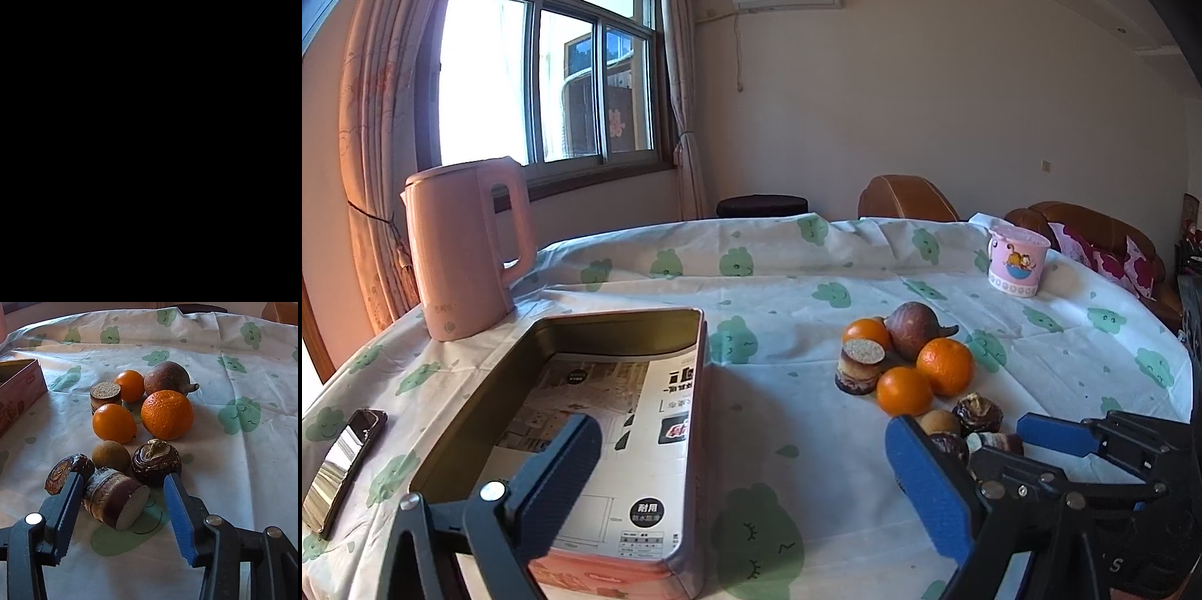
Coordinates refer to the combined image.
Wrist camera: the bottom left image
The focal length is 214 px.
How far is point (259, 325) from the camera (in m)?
0.328
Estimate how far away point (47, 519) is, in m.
0.076
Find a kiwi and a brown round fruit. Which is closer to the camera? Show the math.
Kiwi: at (111, 455), depth ≈ 15.4 cm
Brown round fruit: at (166, 378), depth ≈ 20.1 cm
Comparison: 15.4 < 20.1
Answer: kiwi
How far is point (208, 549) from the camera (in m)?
0.062
